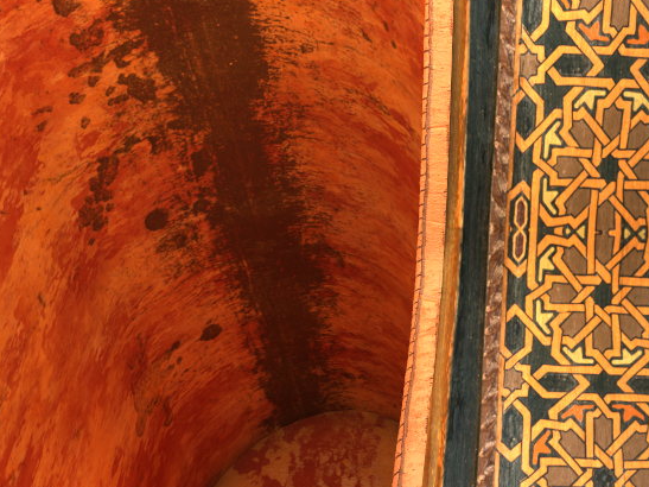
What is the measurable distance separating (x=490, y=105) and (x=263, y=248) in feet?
11.1

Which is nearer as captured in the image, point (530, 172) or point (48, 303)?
point (530, 172)

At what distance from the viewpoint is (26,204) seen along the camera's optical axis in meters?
5.19

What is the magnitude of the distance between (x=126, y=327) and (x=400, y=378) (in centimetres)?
218

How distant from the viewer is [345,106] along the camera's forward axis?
567 centimetres

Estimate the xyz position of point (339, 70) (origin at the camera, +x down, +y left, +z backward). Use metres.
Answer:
(-0.90, -0.08, -5.49)

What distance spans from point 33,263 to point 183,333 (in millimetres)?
1710

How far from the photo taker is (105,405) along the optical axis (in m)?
6.16

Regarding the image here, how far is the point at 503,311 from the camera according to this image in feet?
11.3

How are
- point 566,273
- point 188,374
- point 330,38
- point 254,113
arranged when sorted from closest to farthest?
1. point 566,273
2. point 330,38
3. point 254,113
4. point 188,374

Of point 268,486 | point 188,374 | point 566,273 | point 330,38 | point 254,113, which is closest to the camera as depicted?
point 566,273

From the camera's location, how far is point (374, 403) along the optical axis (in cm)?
817

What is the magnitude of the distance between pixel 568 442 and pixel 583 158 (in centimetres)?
101

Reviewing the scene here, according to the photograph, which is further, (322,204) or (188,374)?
(188,374)

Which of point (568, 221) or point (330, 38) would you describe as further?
point (330, 38)

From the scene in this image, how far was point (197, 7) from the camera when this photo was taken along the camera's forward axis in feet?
17.5

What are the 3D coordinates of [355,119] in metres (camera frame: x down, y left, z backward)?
(-0.68, -0.17, -5.71)

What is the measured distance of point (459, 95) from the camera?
3.53 metres

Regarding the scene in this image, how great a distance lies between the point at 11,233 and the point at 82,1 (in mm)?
1093

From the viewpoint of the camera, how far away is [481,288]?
11.5 feet

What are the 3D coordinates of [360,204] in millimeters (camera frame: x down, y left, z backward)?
(-232, -216, -6273)

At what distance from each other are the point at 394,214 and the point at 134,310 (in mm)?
1624

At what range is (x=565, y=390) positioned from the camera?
3240 mm
